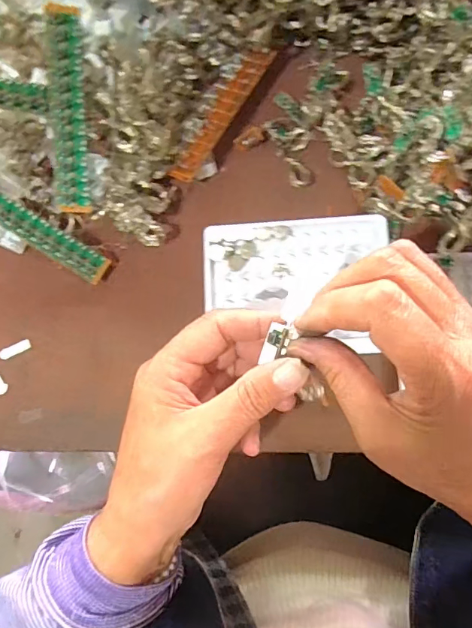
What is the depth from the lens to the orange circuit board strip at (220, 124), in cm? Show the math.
Opposite edges: (262, 51), (177, 181)
Actual span across the view ≈ 12.1 cm
Span in the image = √((262 - 177)² + (181 - 51)²) = 155 px
Focal length ≈ 450 px
Distance = focal length × actual span / span in the image = 450 × 12.1 / 155 = 35.1 cm
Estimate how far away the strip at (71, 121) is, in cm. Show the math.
Opposite edges: (62, 5), (72, 213)
Actual span across the view ≈ 14.3 cm
Span in the image = √((72 - 62)² + (213 - 5)²) = 208 px
Distance = focal length × actual span / span in the image = 450 × 14.3 / 208 = 30.9 cm
